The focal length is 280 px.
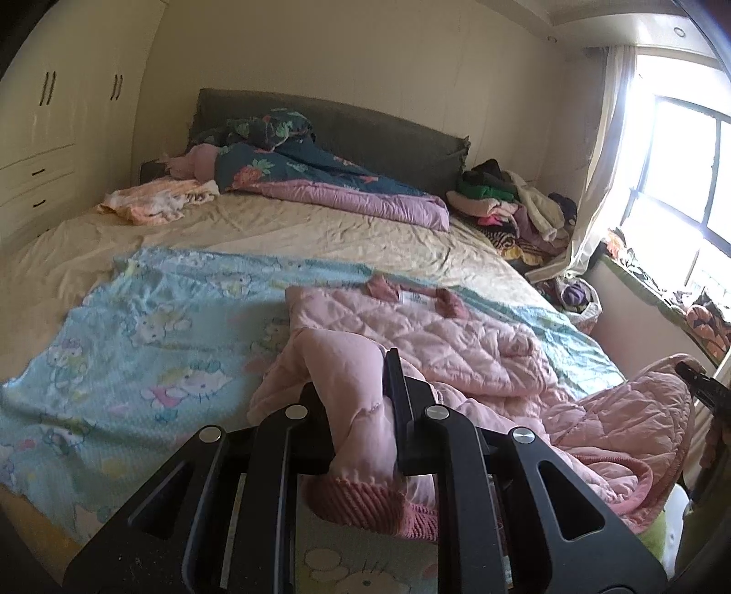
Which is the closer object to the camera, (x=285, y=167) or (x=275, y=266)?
(x=275, y=266)

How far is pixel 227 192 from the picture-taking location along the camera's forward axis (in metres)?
1.175

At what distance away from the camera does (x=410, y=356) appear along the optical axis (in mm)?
371

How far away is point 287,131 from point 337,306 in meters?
1.242

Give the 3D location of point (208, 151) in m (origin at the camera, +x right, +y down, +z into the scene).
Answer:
(-0.836, -0.744, 1.203)

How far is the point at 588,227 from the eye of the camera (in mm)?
1472

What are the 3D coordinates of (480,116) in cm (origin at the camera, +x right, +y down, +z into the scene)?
(103.2, -155.9, 201.3)

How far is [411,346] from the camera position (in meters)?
0.393

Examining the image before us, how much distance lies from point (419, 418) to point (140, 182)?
242.4 cm

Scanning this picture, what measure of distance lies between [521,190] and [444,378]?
196.1 cm

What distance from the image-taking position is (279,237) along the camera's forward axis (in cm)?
81.9

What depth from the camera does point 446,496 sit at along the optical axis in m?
0.048

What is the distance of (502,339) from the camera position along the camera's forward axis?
468mm

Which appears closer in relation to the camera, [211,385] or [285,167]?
[211,385]

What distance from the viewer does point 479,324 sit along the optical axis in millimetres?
530

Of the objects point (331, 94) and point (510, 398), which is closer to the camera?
point (510, 398)

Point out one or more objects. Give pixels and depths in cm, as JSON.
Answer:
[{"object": "folded duvet", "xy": [329, 183], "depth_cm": 124.2}, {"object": "light blue cartoon-print sheet", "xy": [137, 343], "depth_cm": 32.4}, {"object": "pink quilted jacket", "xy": [434, 329], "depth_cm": 43.9}, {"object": "beige bedsheet", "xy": [320, 229], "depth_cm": 97.8}]

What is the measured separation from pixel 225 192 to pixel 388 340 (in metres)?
1.183
